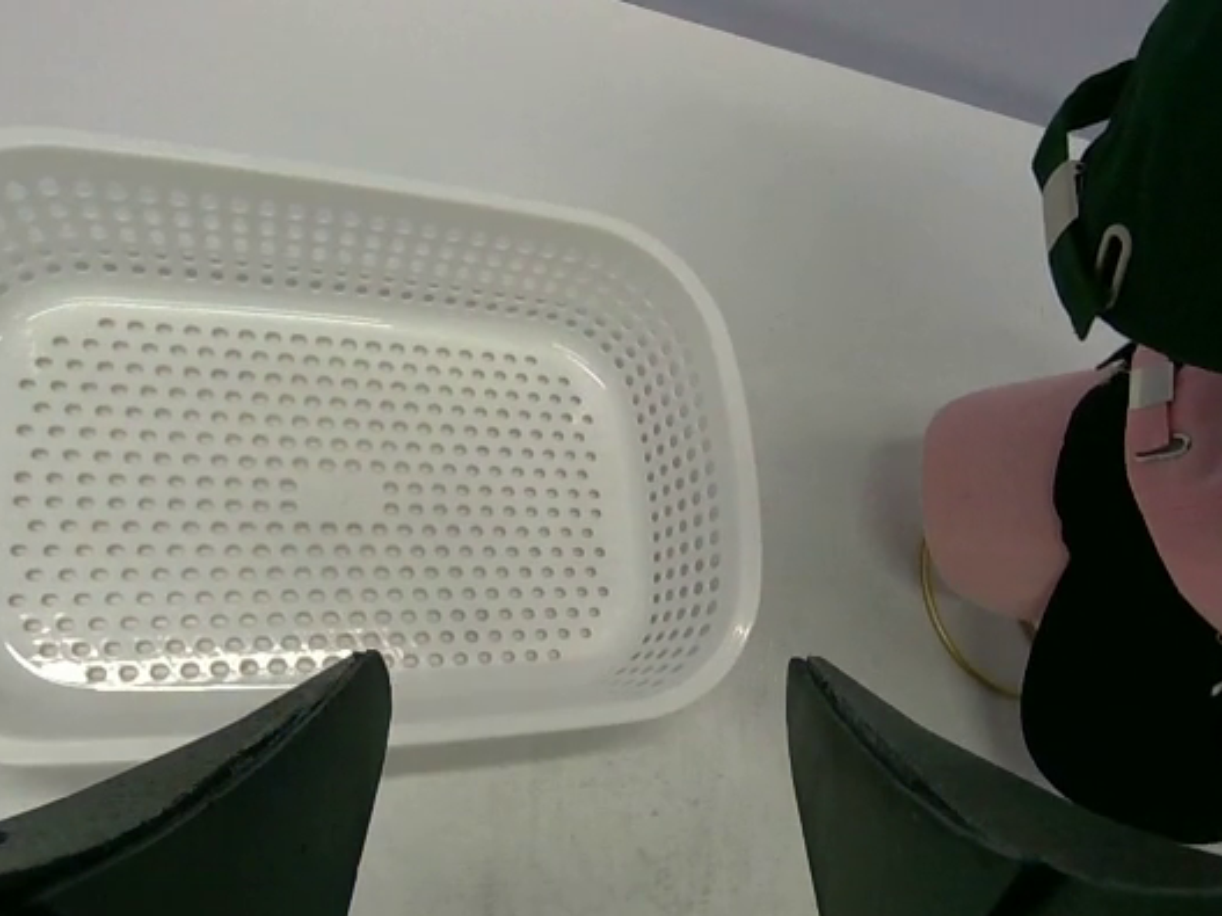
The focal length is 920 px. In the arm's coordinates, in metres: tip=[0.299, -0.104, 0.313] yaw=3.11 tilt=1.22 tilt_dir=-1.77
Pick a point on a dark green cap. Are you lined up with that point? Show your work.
Dark green cap: pixel (1206, 226)
Spot straight below the gripper: (353, 778)
Error right in the image ≈ 0.147 m
Error up in the image ≈ 0.116 m
Image right, in the arm's axes = (cos(yaw), sin(yaw)) = (cos(3.11), sin(3.11)) = (-1.000, 0.032)
Image up, in the arm's axes = (-sin(yaw), cos(yaw)) = (-0.032, -1.000)
Move = error right · image right + error up · image up = 0.147 · (-1.000, 0.032) + 0.116 · (-0.032, -1.000) = (-0.151, -0.111) m
Target = tip + move = (0.299, -0.104) + (-0.151, -0.111) = (0.148, -0.215) m
Length of the move = √((-0.151)² + (-0.111)²) = 0.187 m
Lined up (within 0.02 m)? 0.187 ≥ 0.02, so no
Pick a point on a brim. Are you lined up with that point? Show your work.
Brim: pixel (993, 441)
Spot straight below the gripper: (353, 778)
Error right in the image ≈ 0.295 m
Error up in the image ≈ 0.175 m
Image right, in the arm's axes = (cos(yaw), sin(yaw)) = (cos(3.11), sin(3.11)) = (-1.000, 0.032)
Image up, in the arm's axes = (-sin(yaw), cos(yaw)) = (-0.032, -1.000)
Move = error right · image right + error up · image up = 0.295 · (-1.000, 0.032) + 0.175 · (-0.032, -1.000) = (-0.301, -0.166) m
Target = tip + move = (0.299, -0.104) + (-0.301, -0.166) = (-0.002, -0.270) m
Length of the move = √((-0.301)² + (-0.166)²) = 0.344 m
Lined up (within 0.02 m)? 0.344 ≥ 0.02, so no
